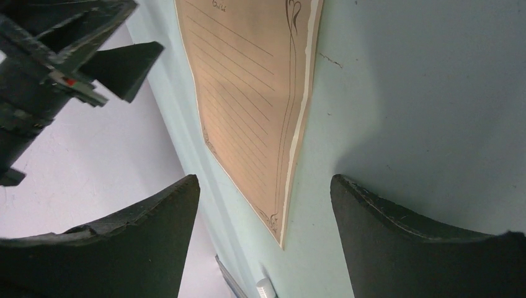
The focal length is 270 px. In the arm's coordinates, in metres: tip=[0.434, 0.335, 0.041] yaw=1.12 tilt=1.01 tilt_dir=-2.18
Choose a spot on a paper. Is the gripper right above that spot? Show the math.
Paper: pixel (249, 37)
Going straight down, the gripper lands at: (309, 158)
Gap right in the picture ≈ -0.068 m
Gap up in the picture ≈ 0.051 m
Picture right, in the arm's axes = (cos(yaw), sin(yaw)) = (cos(1.12), sin(1.12)) = (0.436, 0.900)
Picture up, in the arm's axes = (-sin(yaw), cos(yaw)) = (-0.900, 0.436)
Move = gap right * picture right + gap up * picture up = -0.068 * (0.436, 0.900) + 0.051 * (-0.900, 0.436) = (-0.076, -0.039) m
Target = tip + move = (0.434, 0.335) + (-0.076, -0.039) = (0.358, 0.296) m
Distance to move = sqrt((-0.076)^2 + (-0.039)^2) = 0.085 m
Lined up (within 0.02 m)? 0.085 >= 0.02, so no
